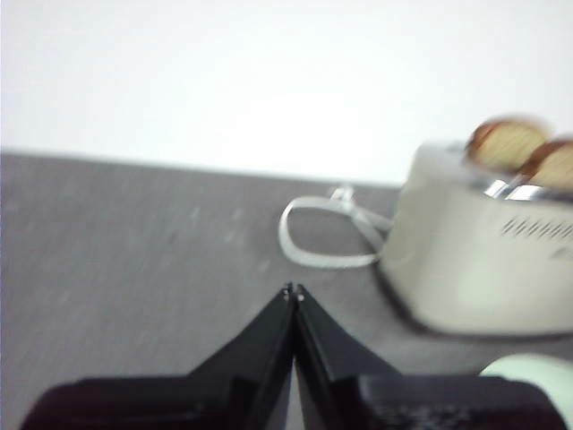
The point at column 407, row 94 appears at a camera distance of 82.6 cm.
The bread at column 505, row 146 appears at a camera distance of 46.4 cm.
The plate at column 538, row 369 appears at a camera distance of 40.3 cm.
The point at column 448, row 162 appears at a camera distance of 42.3 cm.
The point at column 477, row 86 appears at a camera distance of 84.9 cm.
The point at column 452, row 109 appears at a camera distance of 86.2 cm.
